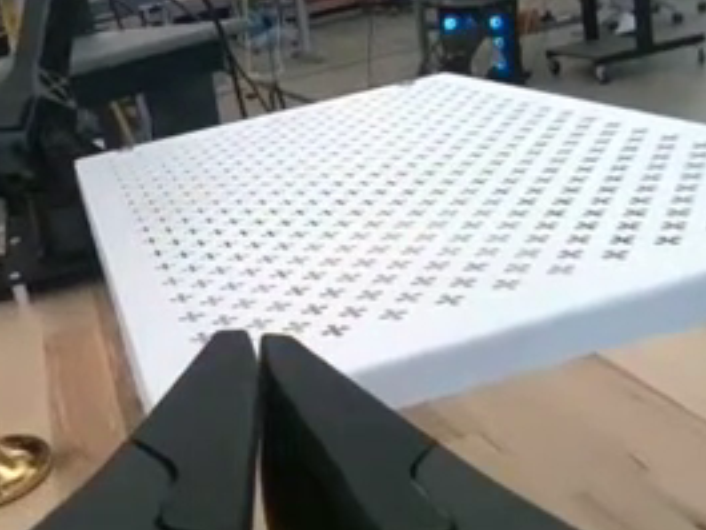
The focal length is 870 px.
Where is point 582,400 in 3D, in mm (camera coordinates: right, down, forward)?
(112, 68, 476)

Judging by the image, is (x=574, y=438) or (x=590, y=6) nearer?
(x=574, y=438)

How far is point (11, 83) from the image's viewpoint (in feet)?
2.246

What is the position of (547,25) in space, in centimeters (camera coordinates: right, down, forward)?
(98.9, -126.5, 480.2)

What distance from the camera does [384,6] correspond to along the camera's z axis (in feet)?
15.319

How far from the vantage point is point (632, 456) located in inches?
16.89

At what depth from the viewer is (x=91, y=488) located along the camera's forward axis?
0.211 ft

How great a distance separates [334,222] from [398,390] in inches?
4.28

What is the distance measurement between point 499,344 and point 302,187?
15.6cm

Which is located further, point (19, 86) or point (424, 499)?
point (19, 86)

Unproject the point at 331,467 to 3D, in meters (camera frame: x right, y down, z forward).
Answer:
(-0.002, 0.016, 0.072)

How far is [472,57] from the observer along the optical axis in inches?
165.74

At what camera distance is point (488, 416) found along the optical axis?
18.57 inches

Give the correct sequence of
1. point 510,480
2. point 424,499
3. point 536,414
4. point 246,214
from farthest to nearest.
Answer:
point 536,414 → point 510,480 → point 246,214 → point 424,499

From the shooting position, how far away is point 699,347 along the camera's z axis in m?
0.512

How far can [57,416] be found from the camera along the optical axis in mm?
519

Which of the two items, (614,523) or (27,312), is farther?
(27,312)

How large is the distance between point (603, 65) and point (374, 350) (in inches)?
186.83

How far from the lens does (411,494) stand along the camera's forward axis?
0.068m

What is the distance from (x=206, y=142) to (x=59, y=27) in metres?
0.322

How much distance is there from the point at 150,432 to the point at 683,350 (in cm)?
48.0

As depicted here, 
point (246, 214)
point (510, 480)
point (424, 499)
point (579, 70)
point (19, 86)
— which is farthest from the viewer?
point (579, 70)

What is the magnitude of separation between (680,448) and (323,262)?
0.761 feet
